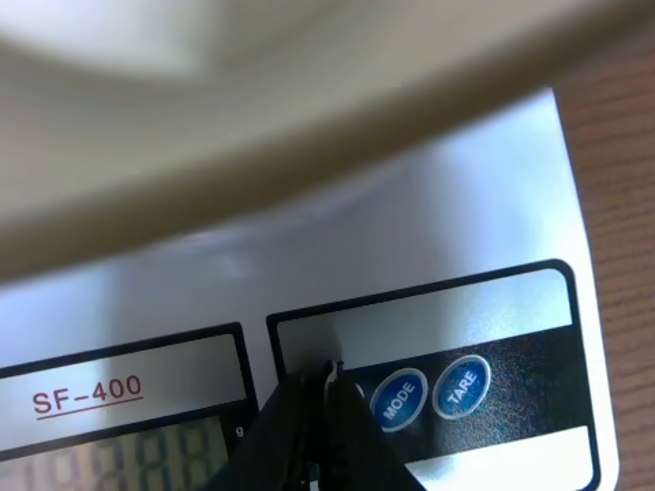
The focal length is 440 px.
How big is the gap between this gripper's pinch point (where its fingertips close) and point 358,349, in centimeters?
1.5

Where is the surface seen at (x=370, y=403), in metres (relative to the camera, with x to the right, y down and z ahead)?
(0.009, 0.034, 0.097)

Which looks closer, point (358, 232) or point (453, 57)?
point (358, 232)

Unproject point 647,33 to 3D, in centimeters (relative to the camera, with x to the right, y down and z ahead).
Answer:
(9.0, -6.0, 12.6)

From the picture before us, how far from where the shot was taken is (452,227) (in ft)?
0.317

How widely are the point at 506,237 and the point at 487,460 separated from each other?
5.0 cm

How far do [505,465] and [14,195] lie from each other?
12.5 cm

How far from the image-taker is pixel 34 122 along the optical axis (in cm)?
9.9

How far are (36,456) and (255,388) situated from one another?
0.048 m

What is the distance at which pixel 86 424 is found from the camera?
0.092m

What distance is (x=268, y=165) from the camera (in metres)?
0.100

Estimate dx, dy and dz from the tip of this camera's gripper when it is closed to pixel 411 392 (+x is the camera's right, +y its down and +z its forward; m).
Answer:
(0.021, -0.002, 0.002)

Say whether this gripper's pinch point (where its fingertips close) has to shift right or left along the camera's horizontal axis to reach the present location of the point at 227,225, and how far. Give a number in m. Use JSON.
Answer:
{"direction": "left", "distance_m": 0.018}

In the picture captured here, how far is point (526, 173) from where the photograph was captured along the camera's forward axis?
0.322 feet

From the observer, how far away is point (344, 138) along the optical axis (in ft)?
0.339

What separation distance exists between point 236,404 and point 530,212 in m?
0.076

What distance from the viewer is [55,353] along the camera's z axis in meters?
0.091

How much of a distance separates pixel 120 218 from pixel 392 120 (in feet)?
0.215

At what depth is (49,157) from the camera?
0.097 metres

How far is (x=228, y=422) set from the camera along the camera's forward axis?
0.310 ft

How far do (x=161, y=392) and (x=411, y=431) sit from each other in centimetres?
5.5

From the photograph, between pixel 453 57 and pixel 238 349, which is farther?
pixel 453 57

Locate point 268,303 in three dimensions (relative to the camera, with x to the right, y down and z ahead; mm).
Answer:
(-13, 12, 94)
